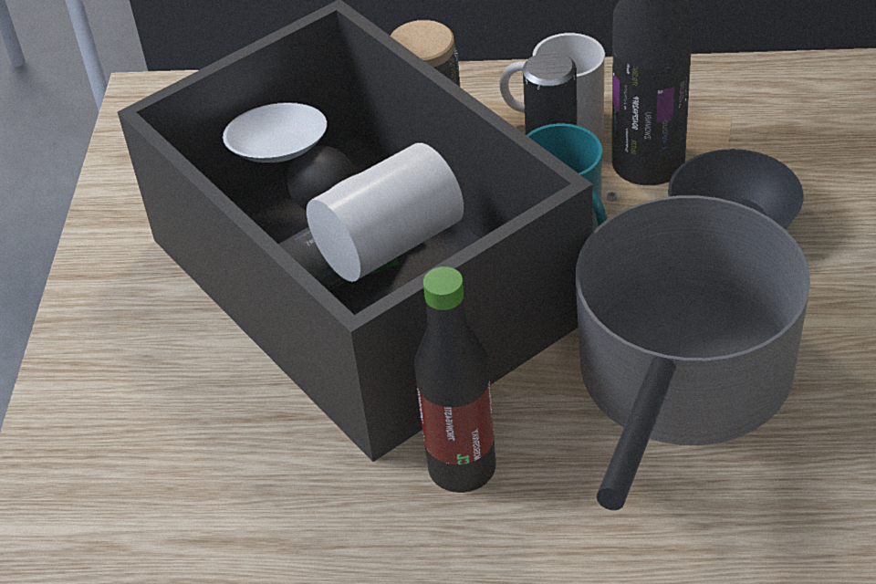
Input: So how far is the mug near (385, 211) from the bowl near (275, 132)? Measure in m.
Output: 0.26
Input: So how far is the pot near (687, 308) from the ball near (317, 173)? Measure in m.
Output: 0.37
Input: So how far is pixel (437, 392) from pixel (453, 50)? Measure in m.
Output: 0.45
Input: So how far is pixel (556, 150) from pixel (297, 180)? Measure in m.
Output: 0.25
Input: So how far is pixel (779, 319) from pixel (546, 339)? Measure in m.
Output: 0.22
